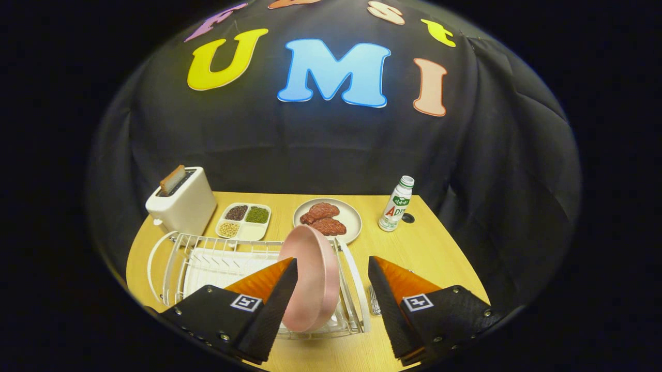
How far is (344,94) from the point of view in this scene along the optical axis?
443mm

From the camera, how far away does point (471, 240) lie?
607 mm

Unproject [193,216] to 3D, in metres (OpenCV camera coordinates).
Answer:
(-0.393, 0.076, 0.341)

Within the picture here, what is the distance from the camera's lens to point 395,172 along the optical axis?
0.65 m

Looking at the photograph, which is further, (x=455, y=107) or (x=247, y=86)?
(x=455, y=107)

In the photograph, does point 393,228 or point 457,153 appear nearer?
point 393,228

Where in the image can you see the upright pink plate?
(311,279)

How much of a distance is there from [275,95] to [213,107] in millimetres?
232

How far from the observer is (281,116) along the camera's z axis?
46.8 cm

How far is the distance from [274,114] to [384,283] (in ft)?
1.83

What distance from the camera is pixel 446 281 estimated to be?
319 millimetres

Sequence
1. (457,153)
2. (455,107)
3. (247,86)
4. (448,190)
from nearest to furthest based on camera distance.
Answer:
(247,86)
(455,107)
(457,153)
(448,190)

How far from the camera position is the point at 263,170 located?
0.57 m

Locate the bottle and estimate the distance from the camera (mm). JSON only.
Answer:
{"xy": [396, 204], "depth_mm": 434}

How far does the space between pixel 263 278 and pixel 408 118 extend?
0.64 meters

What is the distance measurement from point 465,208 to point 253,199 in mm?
958

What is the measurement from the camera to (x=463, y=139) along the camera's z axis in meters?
0.60

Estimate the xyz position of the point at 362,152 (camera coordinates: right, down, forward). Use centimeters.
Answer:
(9.7, -16.4, 57.6)

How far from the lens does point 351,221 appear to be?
504mm
